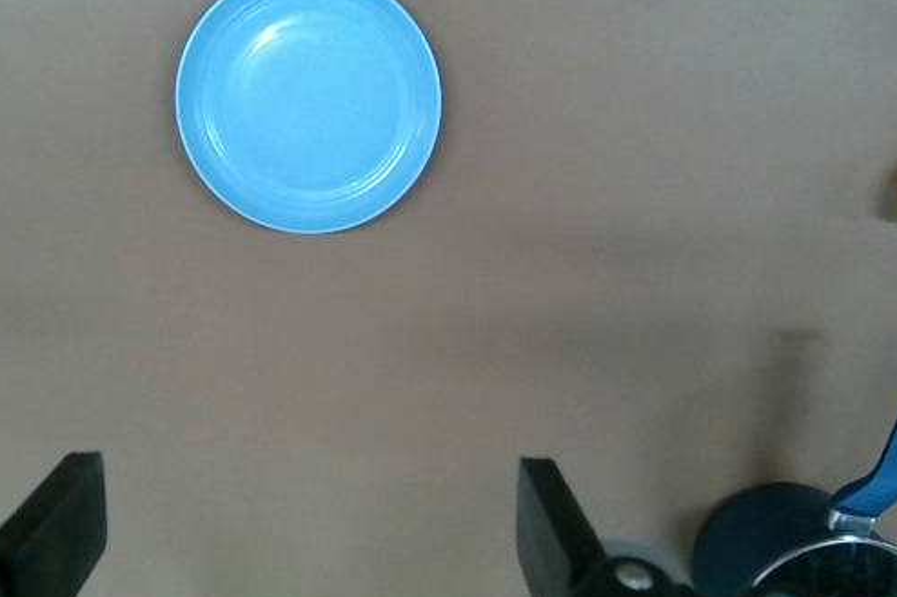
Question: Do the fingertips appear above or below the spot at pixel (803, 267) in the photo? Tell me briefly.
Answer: In the photo, the fingertips are below the spot at pixel (803, 267).

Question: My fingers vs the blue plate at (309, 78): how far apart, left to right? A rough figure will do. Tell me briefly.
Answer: Should be 27 millimeters left.

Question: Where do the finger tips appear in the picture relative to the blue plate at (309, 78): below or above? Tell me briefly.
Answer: The finger tips appear below the blue plate at (309, 78) in the picture.

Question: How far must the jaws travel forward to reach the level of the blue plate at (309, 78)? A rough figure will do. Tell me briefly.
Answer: Close to 392 millimeters.

